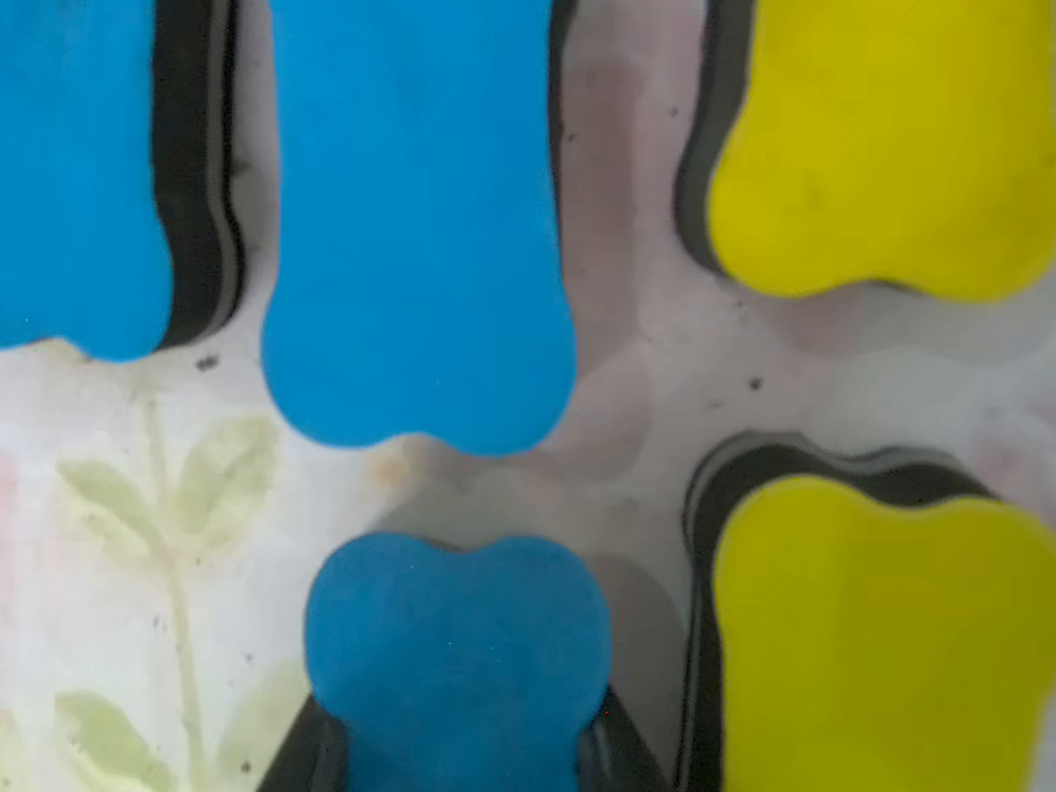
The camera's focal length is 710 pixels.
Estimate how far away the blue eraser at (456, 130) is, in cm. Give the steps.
True size ≈ 3.3 cm
Edge pixels: (279, 130), (556, 130)
Size in pixels = 556 - 279 = 277 px
Distance from the camera = focal length × true size / size in pixels = 710 × 3.3 / 277 = 8.5 cm
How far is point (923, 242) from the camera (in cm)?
7.6
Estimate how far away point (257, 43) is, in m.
0.11
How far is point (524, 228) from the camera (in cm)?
8.3
